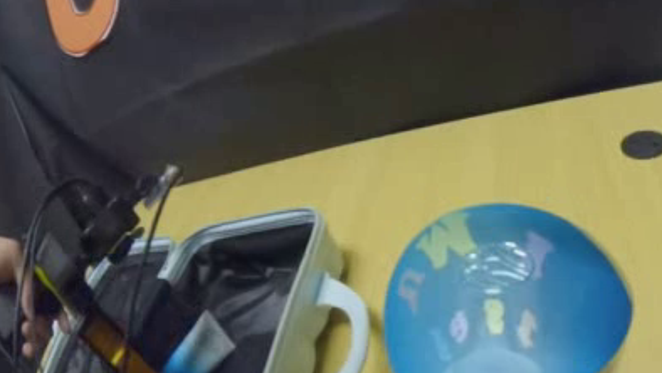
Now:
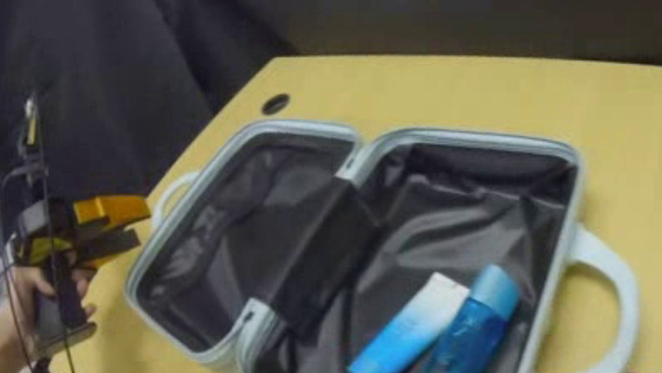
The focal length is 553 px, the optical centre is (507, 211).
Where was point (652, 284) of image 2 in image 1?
hidden
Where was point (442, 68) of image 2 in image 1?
[252, 175]
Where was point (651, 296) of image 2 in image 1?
hidden
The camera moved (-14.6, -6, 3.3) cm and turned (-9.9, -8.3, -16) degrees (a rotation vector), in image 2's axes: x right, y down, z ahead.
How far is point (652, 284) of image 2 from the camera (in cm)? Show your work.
Same point in image 1: hidden, so can't triangulate
Depth by eye ≈ 49.3 cm
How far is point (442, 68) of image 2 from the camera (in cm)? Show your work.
Same point in image 1: (252, 175)
Lens distortion: too large to triangulate
Depth by eye ≈ 84.2 cm
